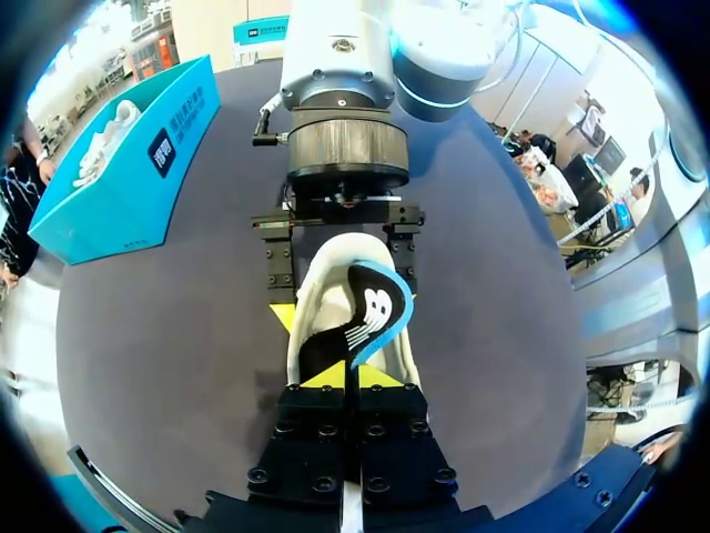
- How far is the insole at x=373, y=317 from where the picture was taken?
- 12.8cm or so.
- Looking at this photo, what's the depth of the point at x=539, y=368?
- Roughly 22.9cm from the viewpoint.
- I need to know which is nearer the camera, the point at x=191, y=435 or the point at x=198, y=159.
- Closer: the point at x=191, y=435
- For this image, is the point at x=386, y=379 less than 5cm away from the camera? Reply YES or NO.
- NO.
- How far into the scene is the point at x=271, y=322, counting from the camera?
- 22.0cm from the camera.
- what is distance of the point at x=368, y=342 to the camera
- Close to 11.7cm.
